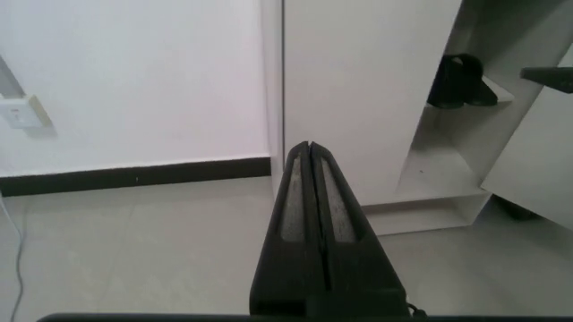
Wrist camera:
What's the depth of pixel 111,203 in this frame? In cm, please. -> 67.4
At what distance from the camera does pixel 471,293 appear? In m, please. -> 0.549
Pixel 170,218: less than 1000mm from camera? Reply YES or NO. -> YES
